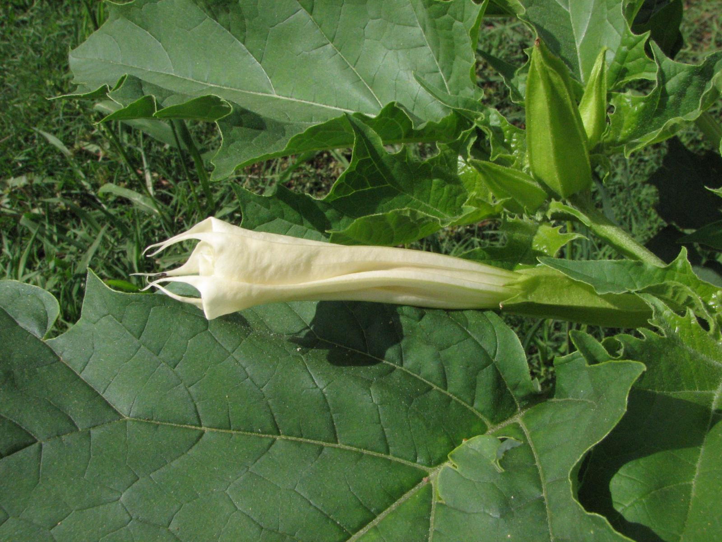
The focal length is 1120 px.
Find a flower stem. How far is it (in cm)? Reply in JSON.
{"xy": [612, 232], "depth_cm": 20.1}
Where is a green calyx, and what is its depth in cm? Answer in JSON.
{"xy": [555, 126], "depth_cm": 19.0}
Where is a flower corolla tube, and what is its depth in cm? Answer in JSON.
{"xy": [323, 273], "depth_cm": 18.0}
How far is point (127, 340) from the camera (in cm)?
18.0
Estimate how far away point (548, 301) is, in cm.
19.0
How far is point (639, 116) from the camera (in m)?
0.200
